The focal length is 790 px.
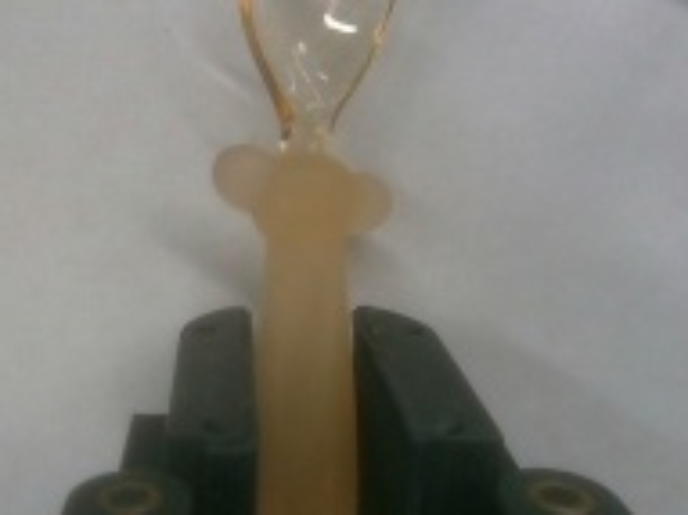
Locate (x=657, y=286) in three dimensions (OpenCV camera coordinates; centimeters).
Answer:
(4.8, 0.5, 13.0)

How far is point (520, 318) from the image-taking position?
4.96 inches

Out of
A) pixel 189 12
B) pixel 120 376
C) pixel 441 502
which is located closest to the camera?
pixel 441 502

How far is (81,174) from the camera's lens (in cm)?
12.7

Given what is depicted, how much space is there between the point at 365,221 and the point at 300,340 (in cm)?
2.0

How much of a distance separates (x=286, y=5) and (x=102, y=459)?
0.242ft

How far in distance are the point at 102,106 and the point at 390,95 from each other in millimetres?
48

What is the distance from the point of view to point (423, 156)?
5.25 inches

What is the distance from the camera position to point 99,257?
123 mm

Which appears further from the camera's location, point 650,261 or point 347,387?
point 650,261

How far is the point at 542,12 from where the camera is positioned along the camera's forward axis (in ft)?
0.47

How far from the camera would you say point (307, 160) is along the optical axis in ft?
0.34

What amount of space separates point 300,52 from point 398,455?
0.07m

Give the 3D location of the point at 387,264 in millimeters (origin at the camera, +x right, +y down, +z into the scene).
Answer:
(6, 1, 127)

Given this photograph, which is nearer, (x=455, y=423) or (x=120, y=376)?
(x=455, y=423)

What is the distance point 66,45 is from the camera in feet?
0.44

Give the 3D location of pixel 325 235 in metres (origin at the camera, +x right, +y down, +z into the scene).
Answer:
(-0.002, -0.003, 0.095)

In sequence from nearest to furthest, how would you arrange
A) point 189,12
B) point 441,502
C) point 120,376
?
point 441,502
point 120,376
point 189,12

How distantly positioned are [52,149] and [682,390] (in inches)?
4.20

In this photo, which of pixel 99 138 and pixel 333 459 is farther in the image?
pixel 99 138

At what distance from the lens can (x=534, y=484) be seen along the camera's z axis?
7.2cm

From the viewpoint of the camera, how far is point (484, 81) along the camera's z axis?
0.455 ft
